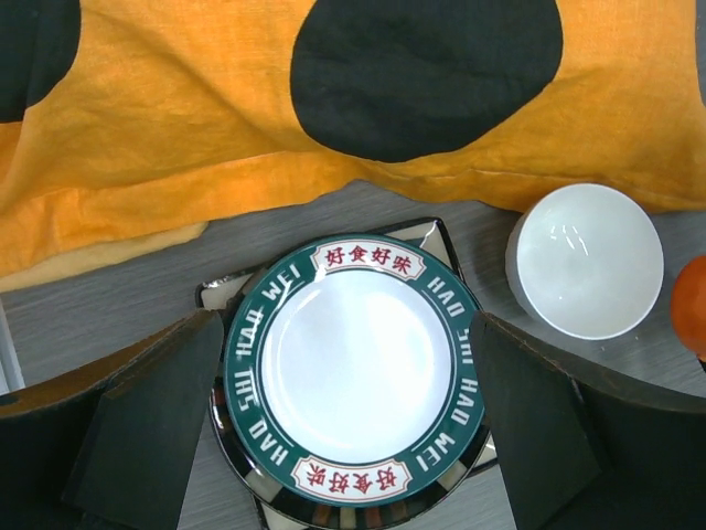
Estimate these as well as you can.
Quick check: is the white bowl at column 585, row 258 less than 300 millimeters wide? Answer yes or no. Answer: yes
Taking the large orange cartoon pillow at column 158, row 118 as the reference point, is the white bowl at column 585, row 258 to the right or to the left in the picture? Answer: right
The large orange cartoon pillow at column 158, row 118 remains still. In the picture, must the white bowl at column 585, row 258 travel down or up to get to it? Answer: up
